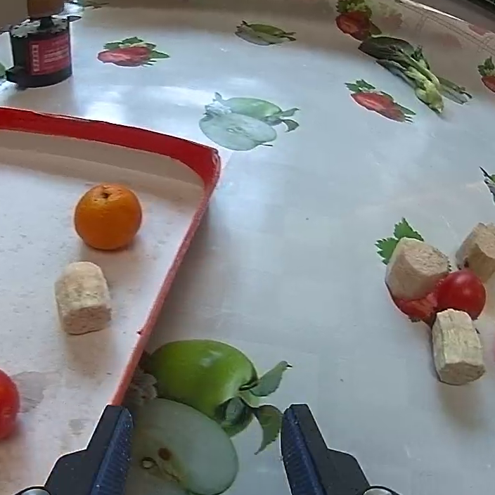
**Which is shorter in length in real life, the small orange located at [107, 212] or the small red-labelled jar?**
the small orange

**compared to the small orange located at [107, 212], is the small red-labelled jar closer to or farther from the camera?**
farther

**In the image, to move the small orange located at [107, 212] to the small red-labelled jar, is the direction down or up?**
up

**For the small red-labelled jar to end up horizontally centred in the image, which way sideways does it need to move?**
right

**To sit in the horizontal centre of the image, should the small orange located at [107, 212] move right or left?**
right

